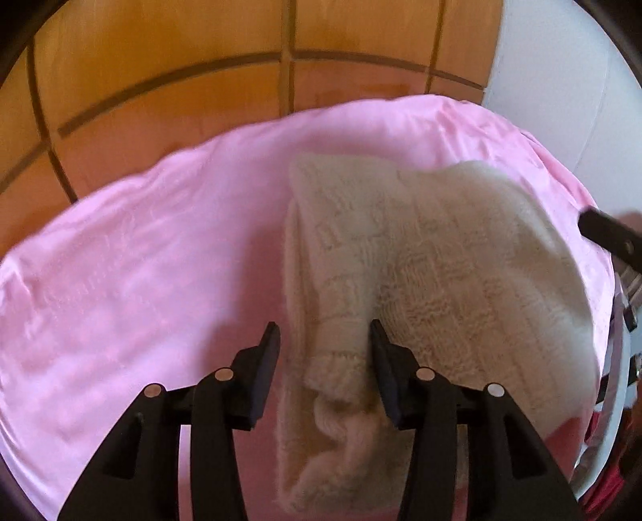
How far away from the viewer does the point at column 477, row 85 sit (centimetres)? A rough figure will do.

48cm

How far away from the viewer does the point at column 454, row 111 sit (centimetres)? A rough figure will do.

38cm

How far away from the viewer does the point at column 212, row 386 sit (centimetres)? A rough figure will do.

7cm

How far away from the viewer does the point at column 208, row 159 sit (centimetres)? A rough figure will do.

24cm

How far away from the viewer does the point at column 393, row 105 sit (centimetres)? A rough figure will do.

34cm

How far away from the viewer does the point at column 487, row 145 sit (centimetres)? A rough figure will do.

33cm

